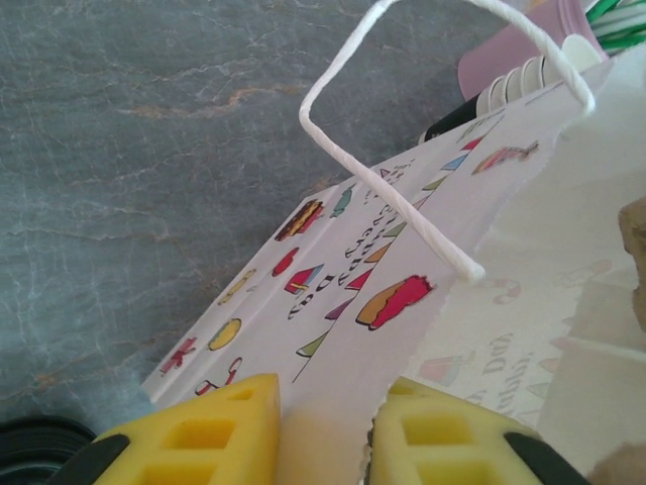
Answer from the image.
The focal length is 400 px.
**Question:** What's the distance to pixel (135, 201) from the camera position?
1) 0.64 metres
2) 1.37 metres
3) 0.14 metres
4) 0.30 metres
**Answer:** 4)

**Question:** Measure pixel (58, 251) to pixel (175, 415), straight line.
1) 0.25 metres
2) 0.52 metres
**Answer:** 1)

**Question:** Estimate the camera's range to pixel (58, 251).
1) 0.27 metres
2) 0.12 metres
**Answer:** 1)

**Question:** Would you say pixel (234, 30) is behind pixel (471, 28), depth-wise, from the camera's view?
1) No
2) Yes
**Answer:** 1)

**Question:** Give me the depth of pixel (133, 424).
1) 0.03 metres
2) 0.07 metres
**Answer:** 2)

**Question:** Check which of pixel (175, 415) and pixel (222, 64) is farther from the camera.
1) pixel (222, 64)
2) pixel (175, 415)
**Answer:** 1)

